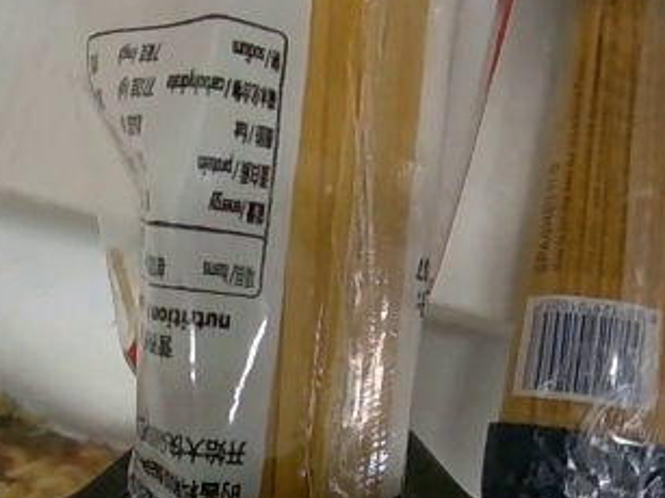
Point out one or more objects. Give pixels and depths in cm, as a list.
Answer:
- tan-brown carton (655, 143): 24.5 cm
- pack (256, 252): 9.4 cm

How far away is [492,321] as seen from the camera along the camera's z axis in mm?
248

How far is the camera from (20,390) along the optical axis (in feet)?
0.872

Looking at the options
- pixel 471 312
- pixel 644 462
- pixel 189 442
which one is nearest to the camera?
pixel 189 442

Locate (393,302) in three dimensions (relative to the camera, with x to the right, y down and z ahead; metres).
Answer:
(0.007, 0.006, 0.101)

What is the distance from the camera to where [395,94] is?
0.103 m

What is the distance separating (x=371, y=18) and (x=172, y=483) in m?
0.058

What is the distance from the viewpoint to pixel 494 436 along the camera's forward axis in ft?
0.754

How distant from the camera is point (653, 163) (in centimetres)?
24.3

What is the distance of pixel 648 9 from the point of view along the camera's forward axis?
25.8cm

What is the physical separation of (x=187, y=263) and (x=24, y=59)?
0.161 m

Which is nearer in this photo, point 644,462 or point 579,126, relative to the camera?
point 644,462

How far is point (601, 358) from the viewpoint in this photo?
0.225 m

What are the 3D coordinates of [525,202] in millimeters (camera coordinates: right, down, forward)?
(57, -13, 256)

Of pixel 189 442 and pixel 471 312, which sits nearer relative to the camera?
pixel 189 442

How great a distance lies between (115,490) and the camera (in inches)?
4.16

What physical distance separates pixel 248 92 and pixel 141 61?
0.52 inches

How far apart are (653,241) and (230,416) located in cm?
17.6
